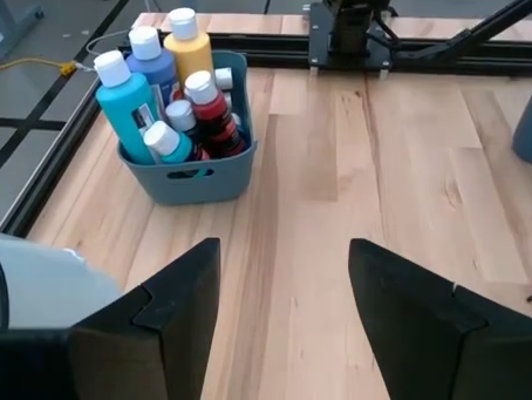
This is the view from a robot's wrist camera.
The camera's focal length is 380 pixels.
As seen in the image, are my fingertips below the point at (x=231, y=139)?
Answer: Yep.
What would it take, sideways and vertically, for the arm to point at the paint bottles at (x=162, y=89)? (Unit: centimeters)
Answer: To line the gripper up with the paint bottles at (x=162, y=89), it should move 10.3 cm left and 2.2 cm up.
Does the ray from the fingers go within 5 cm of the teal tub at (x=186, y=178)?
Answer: nope
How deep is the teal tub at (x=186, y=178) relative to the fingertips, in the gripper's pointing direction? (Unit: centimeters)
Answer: Only counting the approach direction, the teal tub at (x=186, y=178) is forward of the fingertip plane by 27.5 cm.
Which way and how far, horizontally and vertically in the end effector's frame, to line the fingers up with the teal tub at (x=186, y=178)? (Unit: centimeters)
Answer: To center the teal tub at (x=186, y=178) on the tool axis, the gripper moves 7.9 cm left and 6.5 cm down.
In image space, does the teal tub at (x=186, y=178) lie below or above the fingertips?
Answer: In the image, the teal tub at (x=186, y=178) is above the fingertips.
